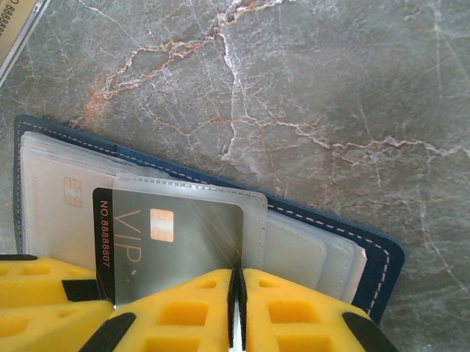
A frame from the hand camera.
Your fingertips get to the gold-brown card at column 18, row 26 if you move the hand 9.4 centimetres to the left, 7.6 centimetres up and 6.8 centimetres forward.
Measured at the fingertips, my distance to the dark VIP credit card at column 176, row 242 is 2.4 centimetres.
